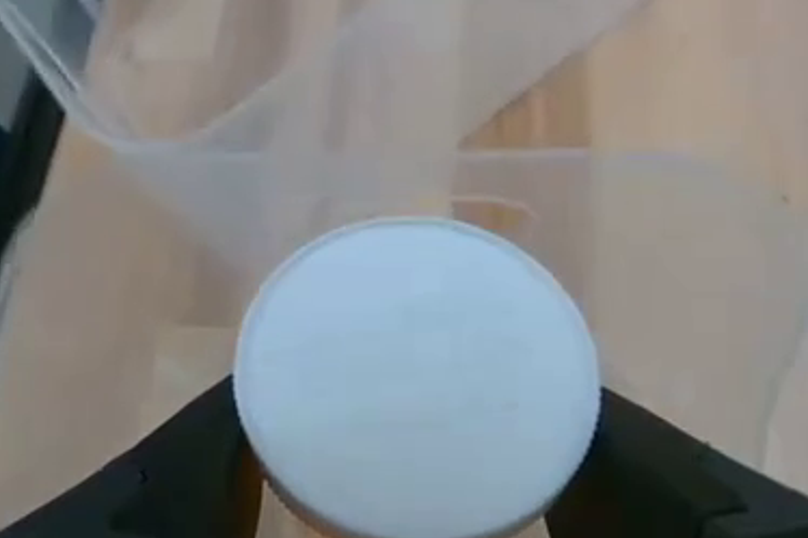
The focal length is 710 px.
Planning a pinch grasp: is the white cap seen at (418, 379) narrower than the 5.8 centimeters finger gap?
yes
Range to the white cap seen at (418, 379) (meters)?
0.08 meters
